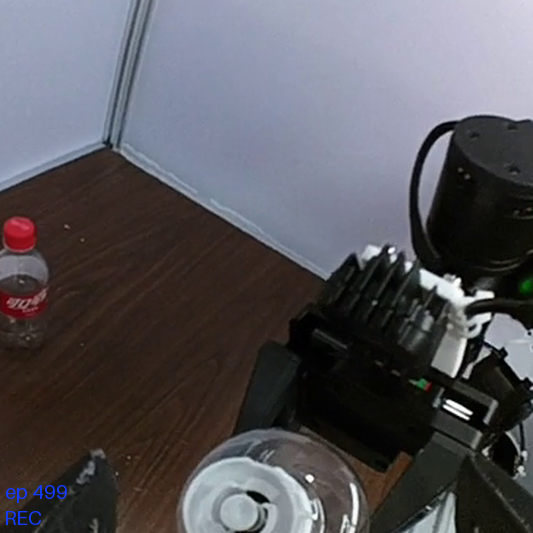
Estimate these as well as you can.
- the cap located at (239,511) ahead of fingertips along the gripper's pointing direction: 6 mm
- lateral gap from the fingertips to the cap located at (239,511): left: 11 mm
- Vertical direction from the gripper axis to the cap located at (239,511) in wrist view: down
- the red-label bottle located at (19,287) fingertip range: 416 mm
